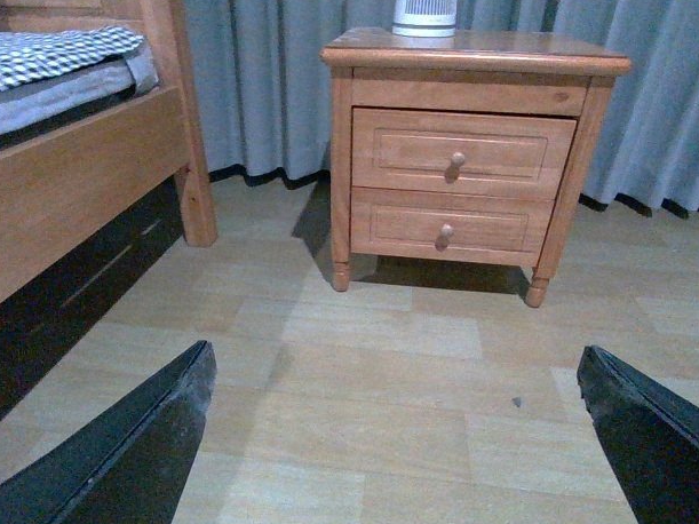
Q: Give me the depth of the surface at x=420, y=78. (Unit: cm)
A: Its depth is about 71.7 cm.
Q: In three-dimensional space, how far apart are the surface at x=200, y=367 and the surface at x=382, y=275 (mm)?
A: It comes to 976 mm.
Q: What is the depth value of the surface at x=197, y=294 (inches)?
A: Roughly 38.3 in from the viewpoint.
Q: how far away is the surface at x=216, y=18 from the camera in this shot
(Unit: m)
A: 1.096 m from the camera.
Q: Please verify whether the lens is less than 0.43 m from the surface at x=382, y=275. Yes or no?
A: no
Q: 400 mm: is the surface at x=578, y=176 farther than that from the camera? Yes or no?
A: yes
